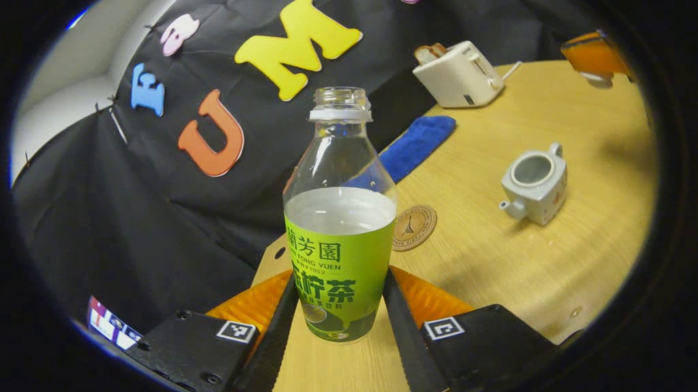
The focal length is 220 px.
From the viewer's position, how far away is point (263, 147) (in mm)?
653

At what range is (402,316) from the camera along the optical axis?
0.283 feet

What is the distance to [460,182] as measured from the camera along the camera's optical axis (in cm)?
31.6

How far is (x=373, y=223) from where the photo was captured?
96 millimetres

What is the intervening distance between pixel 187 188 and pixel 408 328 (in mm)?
933

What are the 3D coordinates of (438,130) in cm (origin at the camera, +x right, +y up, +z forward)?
(21.6, 17.3, 46.3)

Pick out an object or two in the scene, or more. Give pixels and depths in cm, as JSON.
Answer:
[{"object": "wooden worktop", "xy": [514, 259], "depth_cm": 15.9}]

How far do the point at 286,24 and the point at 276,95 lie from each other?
0.957 ft

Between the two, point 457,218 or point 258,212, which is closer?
point 457,218

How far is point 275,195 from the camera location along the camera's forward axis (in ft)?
2.425

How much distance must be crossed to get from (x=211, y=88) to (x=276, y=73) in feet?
0.863

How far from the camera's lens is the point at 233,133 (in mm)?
635

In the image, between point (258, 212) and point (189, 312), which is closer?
point (189, 312)

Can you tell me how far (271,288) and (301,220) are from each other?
60mm

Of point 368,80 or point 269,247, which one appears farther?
point 269,247

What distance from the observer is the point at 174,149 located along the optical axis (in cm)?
64.3

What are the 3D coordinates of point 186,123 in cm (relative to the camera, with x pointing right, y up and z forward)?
(-61.9, 30.4, 61.2)

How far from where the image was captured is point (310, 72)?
54.5 centimetres
